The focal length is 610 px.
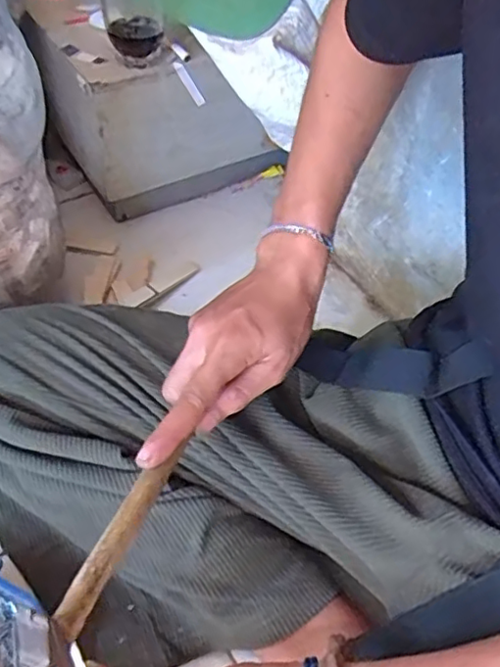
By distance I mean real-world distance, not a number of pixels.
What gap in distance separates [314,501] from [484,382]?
0.454 ft

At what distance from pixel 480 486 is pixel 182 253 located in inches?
18.04

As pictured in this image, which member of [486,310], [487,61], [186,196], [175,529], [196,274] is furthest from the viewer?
[186,196]

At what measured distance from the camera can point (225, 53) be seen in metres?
0.635

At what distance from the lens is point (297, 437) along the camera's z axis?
17.78 inches

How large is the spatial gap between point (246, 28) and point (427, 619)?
1.851ft

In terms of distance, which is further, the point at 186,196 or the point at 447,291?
the point at 186,196

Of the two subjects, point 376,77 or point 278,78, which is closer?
point 376,77

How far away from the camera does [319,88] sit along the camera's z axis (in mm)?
449

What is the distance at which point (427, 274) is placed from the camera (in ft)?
2.065

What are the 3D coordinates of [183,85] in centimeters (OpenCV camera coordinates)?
(-7.3, -27.4, 65.8)

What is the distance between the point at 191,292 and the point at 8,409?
297 millimetres

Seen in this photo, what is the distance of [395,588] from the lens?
0.393 metres

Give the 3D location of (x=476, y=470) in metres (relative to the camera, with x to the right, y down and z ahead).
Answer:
(0.142, 0.085, 0.395)

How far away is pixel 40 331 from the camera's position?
1.568 ft

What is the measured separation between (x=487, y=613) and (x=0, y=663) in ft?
1.097

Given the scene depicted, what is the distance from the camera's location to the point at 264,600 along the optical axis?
44.8 cm

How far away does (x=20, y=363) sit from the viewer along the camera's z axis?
0.466 m

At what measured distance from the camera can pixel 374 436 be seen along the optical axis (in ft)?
1.504

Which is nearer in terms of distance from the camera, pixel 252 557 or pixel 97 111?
pixel 252 557

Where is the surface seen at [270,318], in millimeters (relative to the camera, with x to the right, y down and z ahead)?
(13, -10, 413)

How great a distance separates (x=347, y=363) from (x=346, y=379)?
17 mm

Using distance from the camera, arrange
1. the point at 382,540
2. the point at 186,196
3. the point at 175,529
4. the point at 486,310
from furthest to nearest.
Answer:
the point at 186,196 > the point at 175,529 > the point at 382,540 > the point at 486,310
